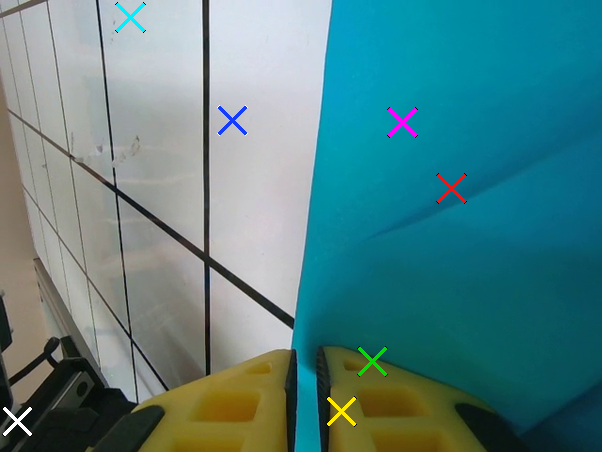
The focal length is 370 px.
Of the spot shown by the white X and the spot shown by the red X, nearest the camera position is the spot shown by the red X.
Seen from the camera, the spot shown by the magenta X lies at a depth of 65 mm.
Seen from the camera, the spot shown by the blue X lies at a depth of 109 mm.
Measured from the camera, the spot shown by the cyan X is 148 mm away.
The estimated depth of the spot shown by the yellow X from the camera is 61 mm.
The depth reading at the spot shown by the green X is 80 mm.
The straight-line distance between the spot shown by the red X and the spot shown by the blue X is 70 mm.
